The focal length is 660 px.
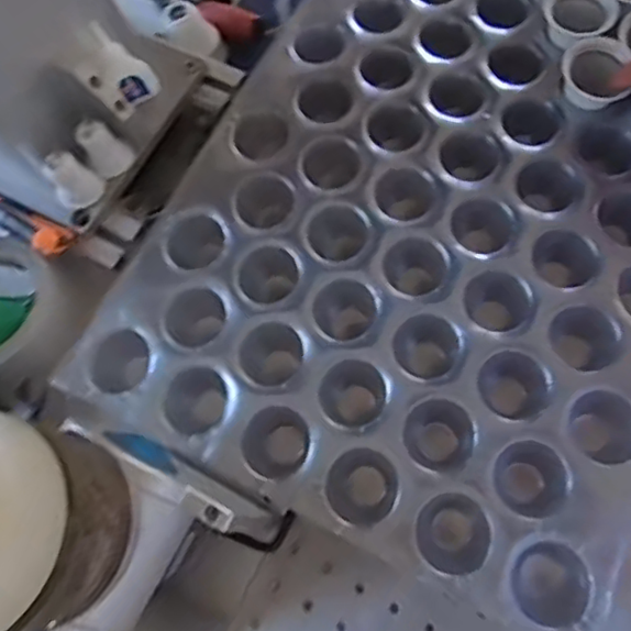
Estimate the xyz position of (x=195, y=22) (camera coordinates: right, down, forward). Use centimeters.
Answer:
(-10.2, -25.0, 55.1)

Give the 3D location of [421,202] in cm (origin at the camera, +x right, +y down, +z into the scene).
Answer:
(8.1, -8.6, 49.4)

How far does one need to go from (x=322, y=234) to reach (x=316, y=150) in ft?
0.219

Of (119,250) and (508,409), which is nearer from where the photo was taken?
(508,409)

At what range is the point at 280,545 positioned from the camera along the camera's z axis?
17.96 inches

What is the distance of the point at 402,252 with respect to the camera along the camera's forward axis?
468 mm

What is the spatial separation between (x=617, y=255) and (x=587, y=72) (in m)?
0.146

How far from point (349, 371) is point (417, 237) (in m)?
0.105

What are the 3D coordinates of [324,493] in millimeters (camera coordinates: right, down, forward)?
(7, 108, 423)

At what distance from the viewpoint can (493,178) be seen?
0.466 metres

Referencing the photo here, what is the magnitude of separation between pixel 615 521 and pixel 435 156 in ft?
0.876

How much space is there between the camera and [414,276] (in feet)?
1.583

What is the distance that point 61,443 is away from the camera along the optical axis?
0.263 meters

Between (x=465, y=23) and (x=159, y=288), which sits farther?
(x=465, y=23)

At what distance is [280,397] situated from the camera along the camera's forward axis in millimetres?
436

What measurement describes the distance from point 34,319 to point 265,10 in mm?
352

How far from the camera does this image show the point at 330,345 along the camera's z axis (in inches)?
17.55

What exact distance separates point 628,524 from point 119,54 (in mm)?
458

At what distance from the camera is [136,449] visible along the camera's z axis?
349mm

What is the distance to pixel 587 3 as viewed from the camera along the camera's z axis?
489mm

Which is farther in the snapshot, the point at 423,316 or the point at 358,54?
the point at 358,54
